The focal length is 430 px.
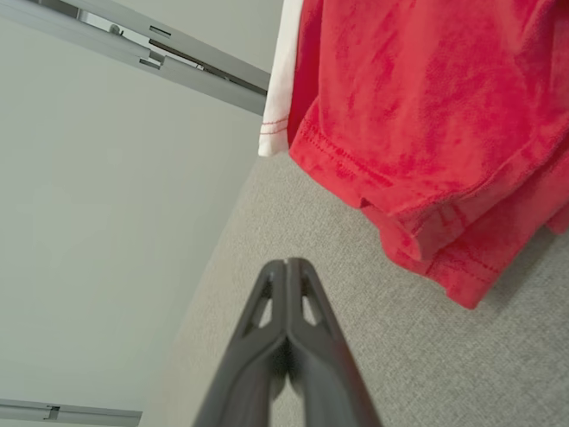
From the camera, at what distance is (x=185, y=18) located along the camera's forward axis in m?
0.725

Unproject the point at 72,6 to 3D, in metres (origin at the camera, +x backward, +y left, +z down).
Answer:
(-0.686, 0.341, -0.333)

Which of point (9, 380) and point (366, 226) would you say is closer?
point (366, 226)

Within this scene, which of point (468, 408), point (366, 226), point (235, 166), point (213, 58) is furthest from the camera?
point (235, 166)

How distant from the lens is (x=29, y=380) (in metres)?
1.080

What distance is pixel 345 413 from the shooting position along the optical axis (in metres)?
0.063

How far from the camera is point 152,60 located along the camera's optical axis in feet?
2.468

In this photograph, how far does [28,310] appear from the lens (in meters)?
0.965

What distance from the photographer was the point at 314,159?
202 millimetres

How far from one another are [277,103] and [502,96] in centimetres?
11.2

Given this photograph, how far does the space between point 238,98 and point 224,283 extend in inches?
19.09

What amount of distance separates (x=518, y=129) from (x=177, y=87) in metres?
0.731

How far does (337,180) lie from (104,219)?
0.813 metres

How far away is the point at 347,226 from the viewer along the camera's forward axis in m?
0.263

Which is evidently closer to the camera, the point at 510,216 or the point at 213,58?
the point at 510,216

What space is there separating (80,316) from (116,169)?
409mm

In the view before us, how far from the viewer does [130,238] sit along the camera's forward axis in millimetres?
926

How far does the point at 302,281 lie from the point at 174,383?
47.1 cm

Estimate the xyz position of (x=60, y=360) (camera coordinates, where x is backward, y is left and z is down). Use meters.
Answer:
(-1.064, 0.582, 0.381)

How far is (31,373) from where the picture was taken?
42.02 inches

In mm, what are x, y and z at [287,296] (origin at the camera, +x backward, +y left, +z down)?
(-91, -1, 18)

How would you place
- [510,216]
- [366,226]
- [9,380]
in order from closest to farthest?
[510,216], [366,226], [9,380]

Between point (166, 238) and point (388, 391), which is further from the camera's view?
point (166, 238)
